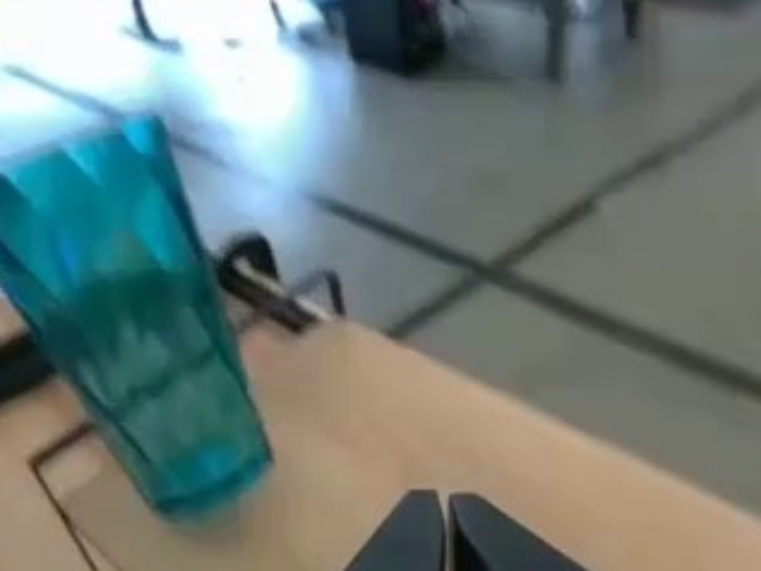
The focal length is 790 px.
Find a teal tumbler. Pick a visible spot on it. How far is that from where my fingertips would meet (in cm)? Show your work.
Where the fingertips would meet: at (465, 523), depth ≈ 10.9 cm
Teal tumbler: at (90, 248), depth ≈ 29.3 cm
Forward = object depth - fingertip depth = 29.3 - 10.9 = 18.4 cm
Right of the fingertips ≈ -12.3 cm
Down from the fingertips ≈ -7.2 cm
Distance = √(forward² + right² + down²) = √(18.4² + (-12.3)² + (-7.2)²) = 23.3 cm
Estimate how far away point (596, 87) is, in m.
3.293
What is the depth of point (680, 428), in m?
1.773
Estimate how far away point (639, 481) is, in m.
0.361
